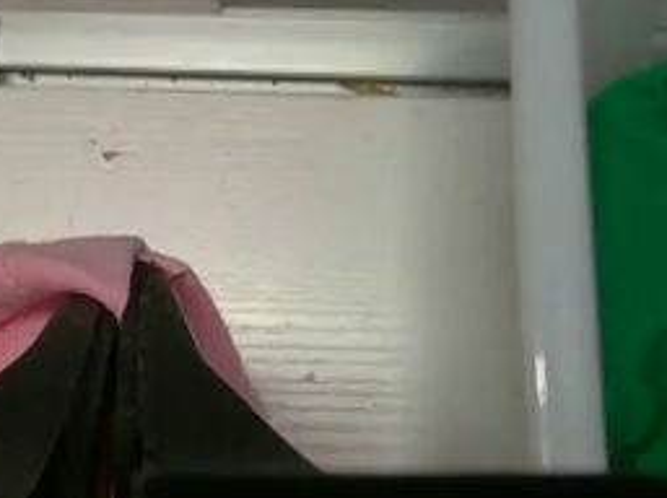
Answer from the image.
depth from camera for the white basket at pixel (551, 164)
I'd estimate 21.5 centimeters.
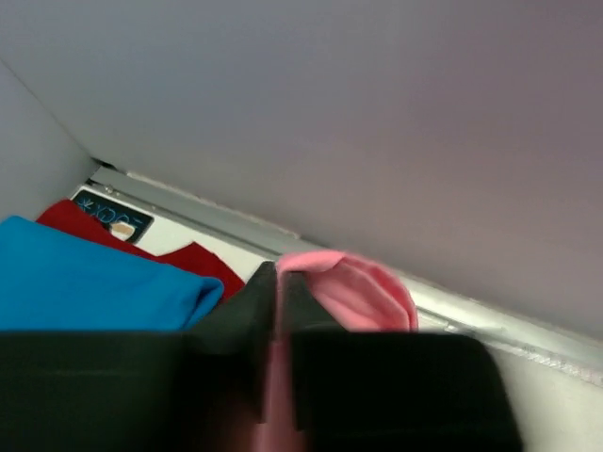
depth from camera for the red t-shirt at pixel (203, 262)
I'd estimate 31.5 centimeters.
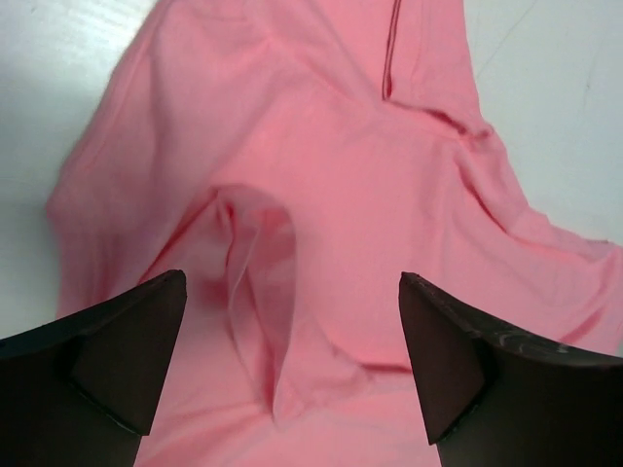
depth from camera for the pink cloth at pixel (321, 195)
I'd estimate 23.4 centimeters.
